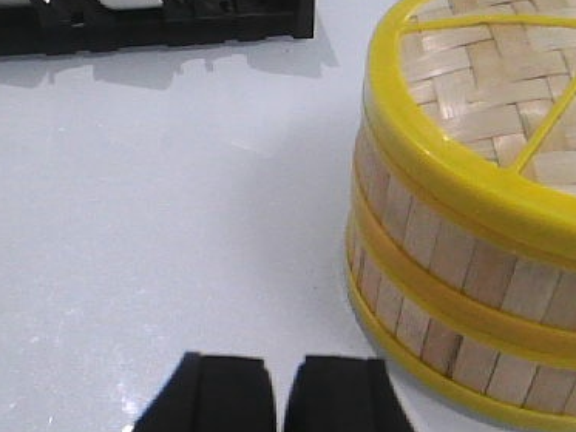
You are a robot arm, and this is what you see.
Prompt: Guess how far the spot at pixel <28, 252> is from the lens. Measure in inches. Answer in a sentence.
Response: From where the picture was taken, the spot at pixel <28, 252> is about 17.8 in away.

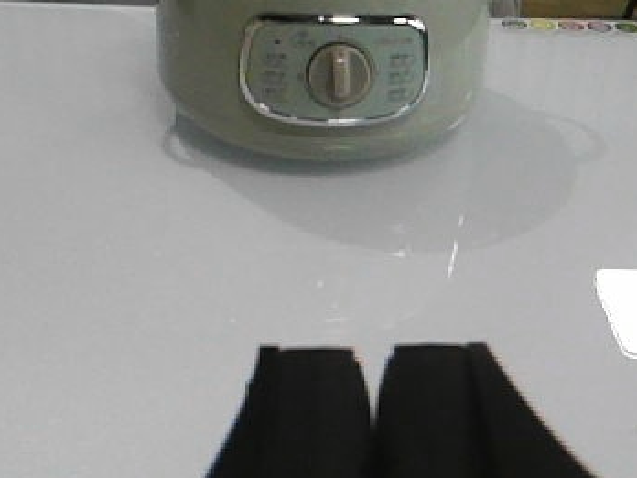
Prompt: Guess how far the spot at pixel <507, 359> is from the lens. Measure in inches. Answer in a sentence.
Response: From where the picture was taken, the spot at pixel <507, 359> is about 18.9 in away.

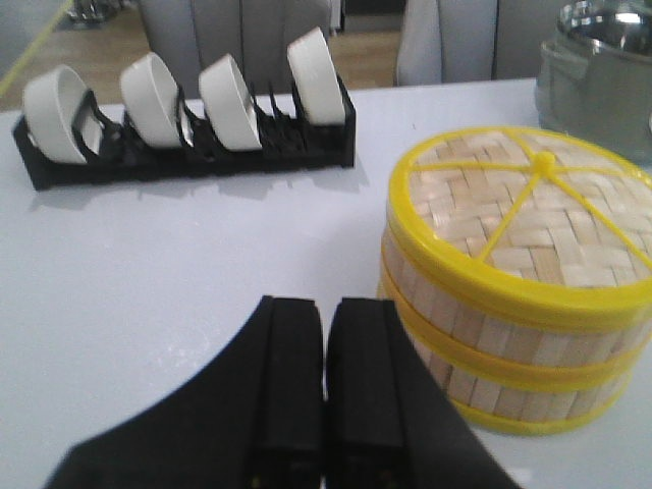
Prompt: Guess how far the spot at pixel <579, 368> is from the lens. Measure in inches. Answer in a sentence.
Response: From where the picture was taken, the spot at pixel <579, 368> is about 13.3 in away.

